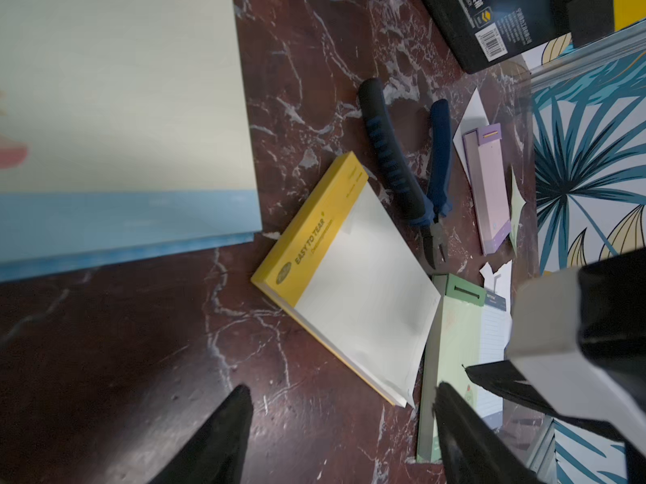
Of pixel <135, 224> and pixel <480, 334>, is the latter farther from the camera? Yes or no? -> Yes
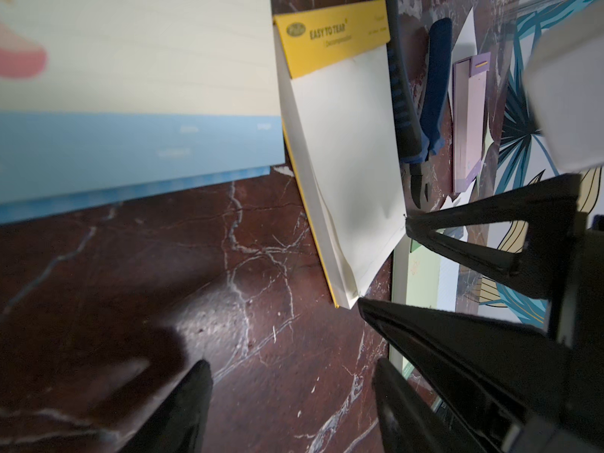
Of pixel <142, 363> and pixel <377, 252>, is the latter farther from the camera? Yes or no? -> Yes
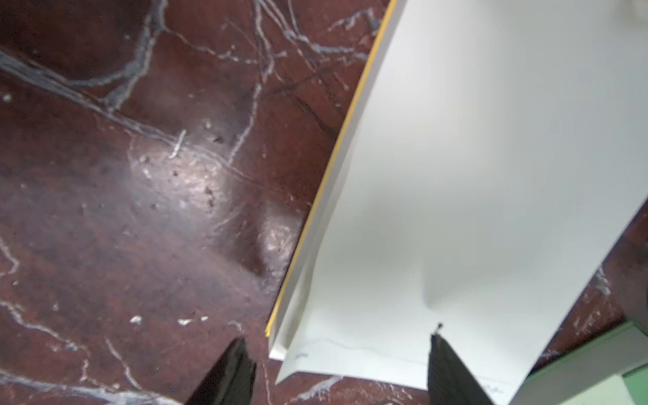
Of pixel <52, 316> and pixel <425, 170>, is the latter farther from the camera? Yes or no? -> No
